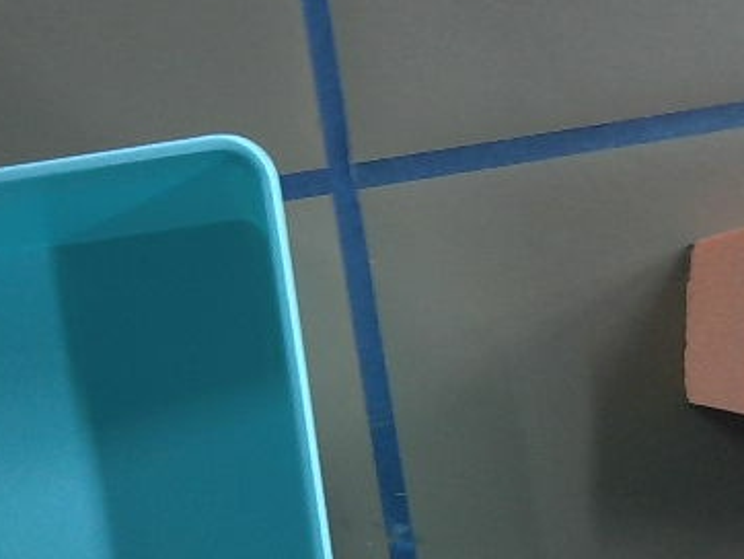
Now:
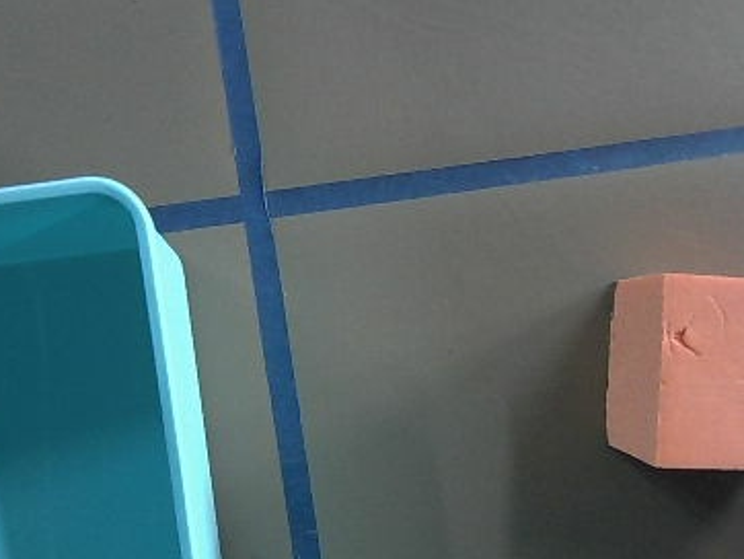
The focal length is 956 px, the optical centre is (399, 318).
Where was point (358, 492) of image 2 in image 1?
[445, 453]
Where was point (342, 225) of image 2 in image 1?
[424, 193]
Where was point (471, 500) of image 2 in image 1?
[555, 460]
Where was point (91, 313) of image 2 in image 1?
[184, 283]
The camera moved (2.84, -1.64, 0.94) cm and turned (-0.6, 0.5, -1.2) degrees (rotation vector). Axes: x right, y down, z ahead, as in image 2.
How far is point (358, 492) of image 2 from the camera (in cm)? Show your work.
In image 1: (445, 453)
Lens distortion: small
With the camera's turn undone = (445, 453) rotated by (0.6, -0.5, 1.2) degrees = (434, 444)
Disparity in x = 434 − 358 = 76 px
Pixels from centre = 434 − 399 = 35 px
Depth = (focal length × move right − pixels from centre × move ahead) / disparity = (956 × 2.84 − 35 × 0.94) / 76 = (2715.04 − 32.9) / 76 = 2682.14 / 76 = 35.3 cm
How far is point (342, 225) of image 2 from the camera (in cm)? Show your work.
In image 1: (424, 193)
Lens distortion: small
With the camera's turn undone = (424, 193) rotated by (0.6, -0.5, 1.2) degrees = (418, 183)
Disparity in x = 418 − 342 = 76 px
Pixels from centre = 418 − 399 = 19 px
Depth = (focal length × move right − pixels from centre × move ahead) / disparity = (956 × 2.84 − 19 × 0.94) / 76 = (2715.04 − 17.86) / 76 = 2697.18 / 76 = 35.5 cm
